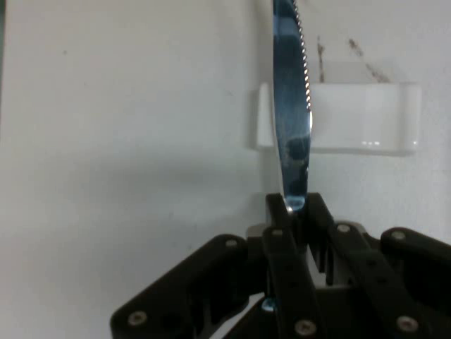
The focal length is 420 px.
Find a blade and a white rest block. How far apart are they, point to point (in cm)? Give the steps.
Blade: pixel (292, 98), depth ≈ 18.1 cm
White rest block: pixel (371, 118), depth ≈ 19.4 cm
Offset across the image ≈ 3.8 cm
Depth offset = 19.4 - 18.1 = 1.3 cm
Distance = sqrt(offset across the image^2 + depth offset^2) = sqrt(3.8^2 + 1.3^2) = 4.0 cm
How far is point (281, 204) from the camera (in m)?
0.18
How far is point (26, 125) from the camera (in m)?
0.25
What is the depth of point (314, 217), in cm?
16.8
